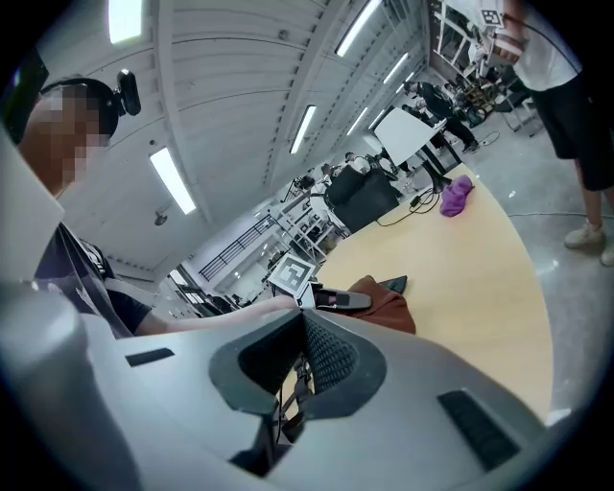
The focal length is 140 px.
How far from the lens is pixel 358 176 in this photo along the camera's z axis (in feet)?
2.89

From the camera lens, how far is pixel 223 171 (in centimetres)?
236.3

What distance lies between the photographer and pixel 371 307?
23.8 centimetres

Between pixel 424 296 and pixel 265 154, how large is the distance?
11.820 ft

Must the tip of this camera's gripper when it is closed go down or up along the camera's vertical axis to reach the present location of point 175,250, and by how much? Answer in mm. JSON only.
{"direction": "down", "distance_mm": 197}

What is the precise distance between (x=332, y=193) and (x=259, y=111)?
2086 millimetres

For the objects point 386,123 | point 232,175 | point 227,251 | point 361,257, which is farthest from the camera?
point 227,251

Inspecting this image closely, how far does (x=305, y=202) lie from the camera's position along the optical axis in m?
4.00

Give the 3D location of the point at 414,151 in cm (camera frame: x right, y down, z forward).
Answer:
(40.7, -32.9, 40.9)

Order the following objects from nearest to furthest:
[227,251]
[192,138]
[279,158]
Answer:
[192,138] < [279,158] < [227,251]

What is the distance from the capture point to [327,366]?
0.233ft

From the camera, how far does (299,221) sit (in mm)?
3753

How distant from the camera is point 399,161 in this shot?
1.612 feet

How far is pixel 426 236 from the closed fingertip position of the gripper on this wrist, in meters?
0.47

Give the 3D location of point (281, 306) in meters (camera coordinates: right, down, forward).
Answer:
(-0.041, 0.118, 0.244)

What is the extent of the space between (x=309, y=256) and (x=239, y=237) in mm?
2087

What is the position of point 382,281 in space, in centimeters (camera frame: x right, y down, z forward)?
(23.8, 12.7, 40.6)

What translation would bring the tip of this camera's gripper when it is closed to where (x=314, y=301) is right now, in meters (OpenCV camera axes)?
(0.022, 0.046, 0.116)

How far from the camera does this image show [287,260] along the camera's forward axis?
0.27 metres

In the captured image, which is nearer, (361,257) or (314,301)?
(314,301)

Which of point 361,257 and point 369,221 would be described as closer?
point 361,257

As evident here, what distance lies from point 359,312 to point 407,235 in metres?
0.40

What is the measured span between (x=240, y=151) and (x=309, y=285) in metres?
2.94

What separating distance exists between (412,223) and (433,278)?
1.035ft

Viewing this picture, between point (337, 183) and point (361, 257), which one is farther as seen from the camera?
point (337, 183)

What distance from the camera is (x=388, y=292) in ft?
0.83

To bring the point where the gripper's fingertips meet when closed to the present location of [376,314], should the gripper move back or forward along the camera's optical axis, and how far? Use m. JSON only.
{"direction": "forward", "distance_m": 0.123}
